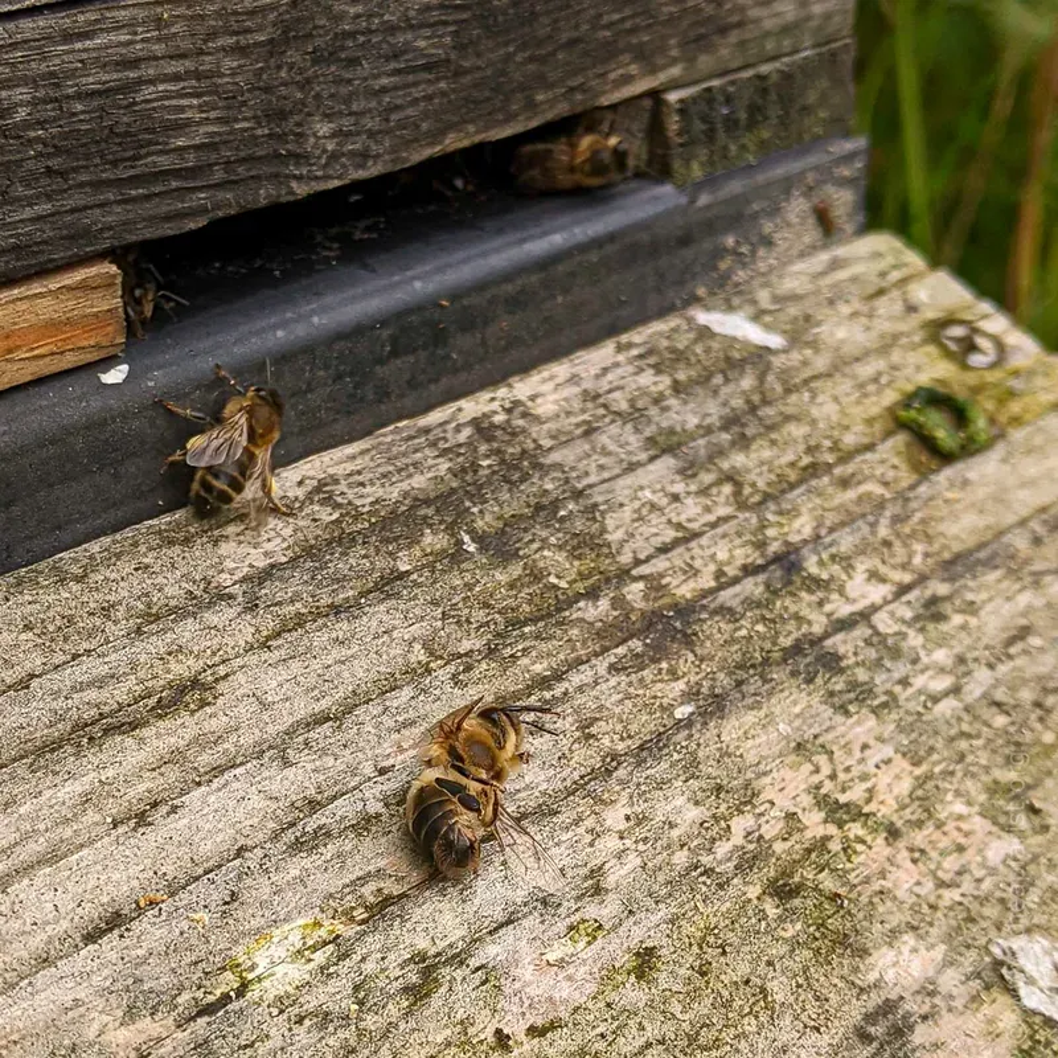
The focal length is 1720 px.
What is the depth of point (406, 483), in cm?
14.9
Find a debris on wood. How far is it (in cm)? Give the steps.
Position in the image: (738, 328)
Edge pixels: (691, 314), (788, 344)
Size in pixels = √((788 - 691)² + (344 - 314)²) = 102 px
True size ≈ 1.0 cm
Distance = focal length · true size / size in pixels = 1720 · 1.0 / 102 = 16.9 cm
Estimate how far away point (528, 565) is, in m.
0.145
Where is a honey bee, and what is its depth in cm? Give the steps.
Position in the image: (476, 794)
Edge pixels: (470, 705), (476, 870)
Size in pixels = √((476 - 470)² + (870 - 705)²) = 165 px
True size ≈ 1.2 cm
Distance = focal length · true size / size in pixels = 1720 · 1.2 / 165 = 12.5 cm
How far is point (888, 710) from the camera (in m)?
0.143
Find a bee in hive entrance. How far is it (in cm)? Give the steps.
Position in the image: (574, 158)
Edge pixels: (513, 175), (626, 144)
Size in pixels = √((626 - 513)² + (175 - 144)²) = 117 px
True size ≈ 1.1 cm
Distance = focal length · true size / size in pixels = 1720 · 1.1 / 117 = 16.2 cm
